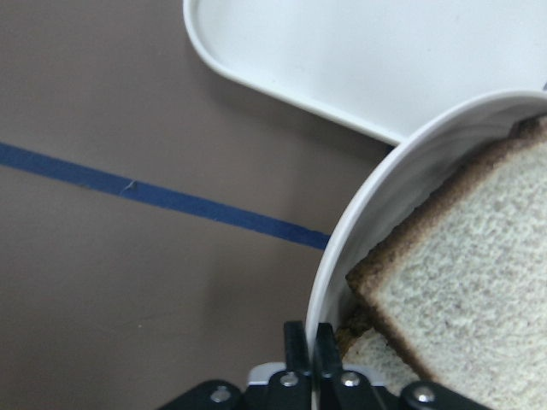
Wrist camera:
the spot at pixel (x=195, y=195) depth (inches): 8.3
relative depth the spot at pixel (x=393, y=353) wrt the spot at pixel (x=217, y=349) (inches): -2.0
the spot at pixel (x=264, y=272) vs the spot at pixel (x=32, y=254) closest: spot at pixel (x=32, y=254)
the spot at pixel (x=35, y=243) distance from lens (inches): 7.5
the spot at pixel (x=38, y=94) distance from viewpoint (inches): 7.3
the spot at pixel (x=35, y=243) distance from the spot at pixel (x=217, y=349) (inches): 4.2
